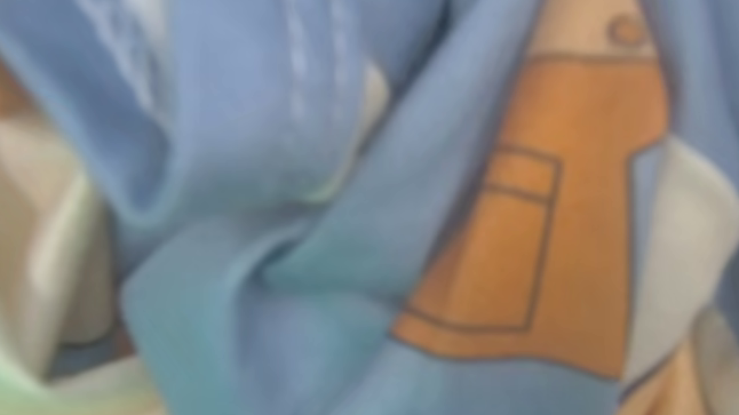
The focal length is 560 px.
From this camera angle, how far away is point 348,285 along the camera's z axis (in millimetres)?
60

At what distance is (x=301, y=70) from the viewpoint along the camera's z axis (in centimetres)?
5.6

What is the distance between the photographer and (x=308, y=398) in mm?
60

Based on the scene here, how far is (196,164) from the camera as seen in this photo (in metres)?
0.055

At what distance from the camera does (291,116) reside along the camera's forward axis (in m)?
0.055

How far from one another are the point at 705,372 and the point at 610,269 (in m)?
0.027

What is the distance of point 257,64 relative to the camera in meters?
0.055

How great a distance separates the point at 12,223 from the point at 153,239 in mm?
16

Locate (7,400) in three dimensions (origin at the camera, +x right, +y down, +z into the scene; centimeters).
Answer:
(-4.2, 2.2, 6.6)

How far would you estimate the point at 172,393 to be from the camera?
63mm

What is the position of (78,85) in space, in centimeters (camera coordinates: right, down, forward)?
(-2.7, -1.1, 5.7)

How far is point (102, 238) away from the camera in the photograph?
2.56 inches

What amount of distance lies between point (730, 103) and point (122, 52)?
6.1 cm

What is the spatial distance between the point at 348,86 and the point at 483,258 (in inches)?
0.83
